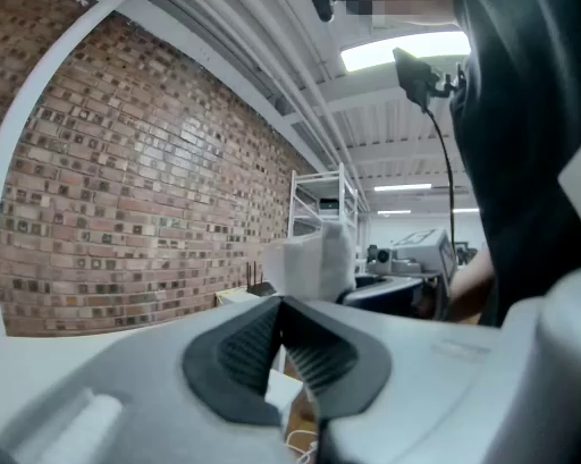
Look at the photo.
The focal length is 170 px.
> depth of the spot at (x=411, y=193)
Approximately 413.5 cm
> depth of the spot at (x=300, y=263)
Approximately 12.5 cm
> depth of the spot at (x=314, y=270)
Approximately 12.6 cm
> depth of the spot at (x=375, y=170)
Approximately 387.7 cm
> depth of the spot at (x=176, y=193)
Approximately 85.8 cm
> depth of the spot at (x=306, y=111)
Approximately 163.3 cm
